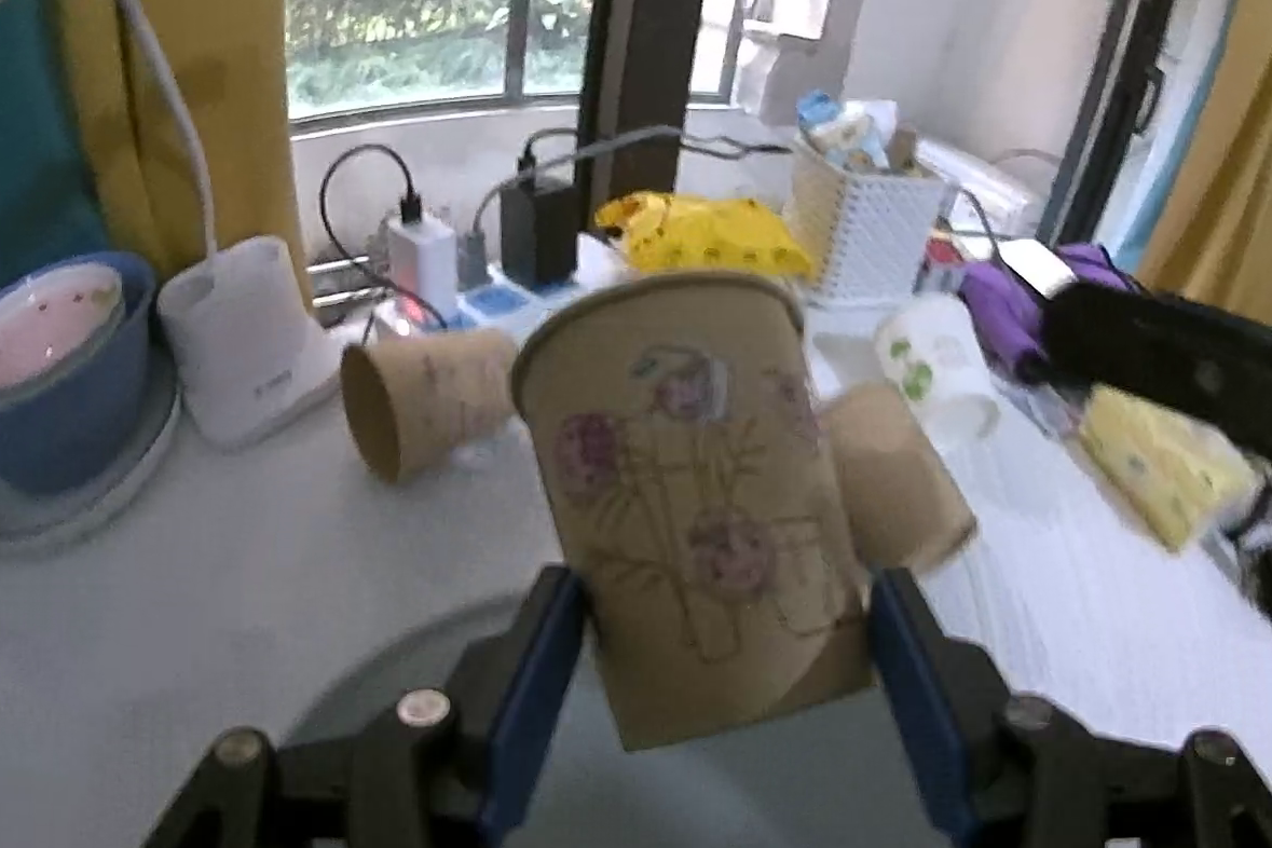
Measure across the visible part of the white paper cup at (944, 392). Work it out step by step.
Physical span: about 9.3 cm
Edge pixels: (911, 303), (963, 443)
Span in pixels = sqrt((963 - 911)^2 + (443 - 303)^2) = 149 px
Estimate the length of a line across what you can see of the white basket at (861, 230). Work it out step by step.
Physical span: about 11.6 cm
Edge pixels: (783, 216), (923, 252)
Span in pixels = sqrt((923 - 783)^2 + (252 - 216)^2) = 145 px
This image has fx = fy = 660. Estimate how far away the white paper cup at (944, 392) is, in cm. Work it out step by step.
Distance from the camera = focal length * physical span / span in pixels = 660 * 9.3 / 149 = 41.2 cm
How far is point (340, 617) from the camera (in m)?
0.240
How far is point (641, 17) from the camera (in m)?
0.436
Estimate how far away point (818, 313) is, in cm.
50.5
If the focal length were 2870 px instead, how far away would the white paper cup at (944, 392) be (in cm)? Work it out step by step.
Distance from the camera = focal length * physical span / span in pixels = 2870 * 9.3 / 149 = 179.1 cm
